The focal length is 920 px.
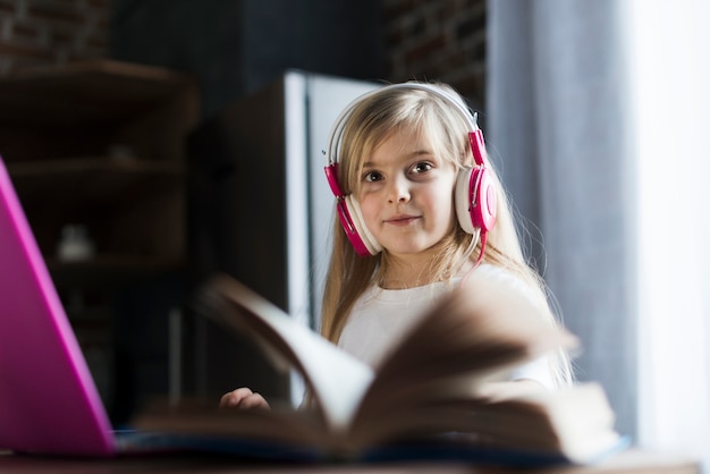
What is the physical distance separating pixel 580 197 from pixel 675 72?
0.32 m

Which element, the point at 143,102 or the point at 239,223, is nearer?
the point at 239,223

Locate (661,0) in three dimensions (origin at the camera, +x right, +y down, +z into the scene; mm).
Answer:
(567, -437, 1706)

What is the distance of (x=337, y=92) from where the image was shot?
82.1 inches

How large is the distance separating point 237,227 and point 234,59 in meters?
0.59

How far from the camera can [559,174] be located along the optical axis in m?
1.92

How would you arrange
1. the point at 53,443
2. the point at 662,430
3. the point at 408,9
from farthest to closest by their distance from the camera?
1. the point at 408,9
2. the point at 662,430
3. the point at 53,443

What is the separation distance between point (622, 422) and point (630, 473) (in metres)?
1.37

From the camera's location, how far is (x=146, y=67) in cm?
297

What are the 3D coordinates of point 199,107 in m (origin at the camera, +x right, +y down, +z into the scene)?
(-0.47, -0.39, 2.76)

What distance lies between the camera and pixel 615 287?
5.80ft

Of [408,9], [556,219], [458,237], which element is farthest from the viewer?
[408,9]

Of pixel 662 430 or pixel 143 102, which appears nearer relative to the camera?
pixel 662 430

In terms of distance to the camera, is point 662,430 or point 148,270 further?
point 148,270

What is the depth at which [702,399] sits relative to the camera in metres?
1.59

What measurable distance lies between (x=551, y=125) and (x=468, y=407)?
160cm

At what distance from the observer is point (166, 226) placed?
9.19ft

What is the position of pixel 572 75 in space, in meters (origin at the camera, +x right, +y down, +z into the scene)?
(0.45, -0.33, 1.90)

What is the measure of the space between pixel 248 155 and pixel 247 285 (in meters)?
0.30

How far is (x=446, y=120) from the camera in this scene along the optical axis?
92 centimetres

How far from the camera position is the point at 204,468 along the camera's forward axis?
0.40m

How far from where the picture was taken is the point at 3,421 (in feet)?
1.92

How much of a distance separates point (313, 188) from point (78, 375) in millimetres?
1547
